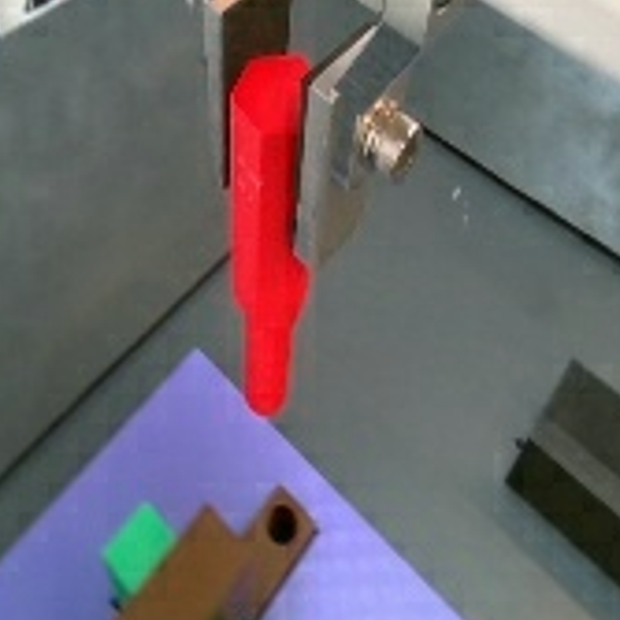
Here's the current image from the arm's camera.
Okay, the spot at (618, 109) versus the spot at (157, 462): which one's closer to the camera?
spot at (157, 462)
